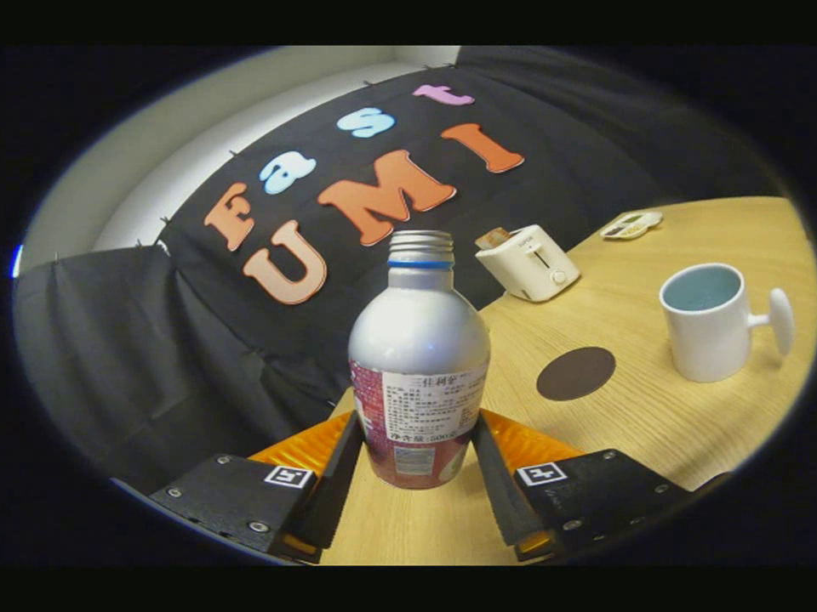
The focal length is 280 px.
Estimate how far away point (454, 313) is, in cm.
10.4
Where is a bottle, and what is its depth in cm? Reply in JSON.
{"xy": [418, 342], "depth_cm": 9.7}
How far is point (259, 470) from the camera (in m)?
0.07
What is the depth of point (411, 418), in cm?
10.5
